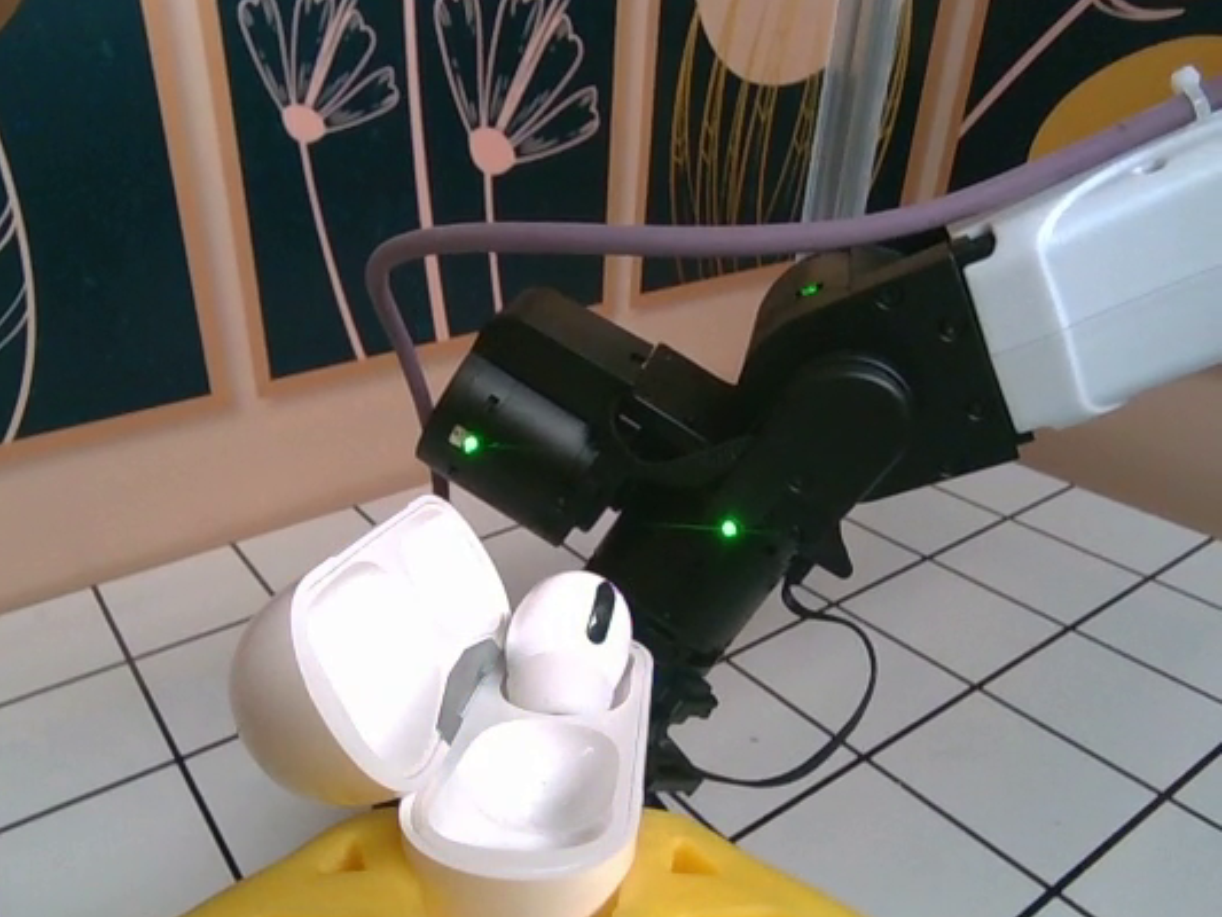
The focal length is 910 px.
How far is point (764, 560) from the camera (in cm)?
28.0
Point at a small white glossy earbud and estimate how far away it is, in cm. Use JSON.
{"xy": [562, 643], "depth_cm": 10.3}
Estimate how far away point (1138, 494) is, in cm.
73.6
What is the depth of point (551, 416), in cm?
28.3
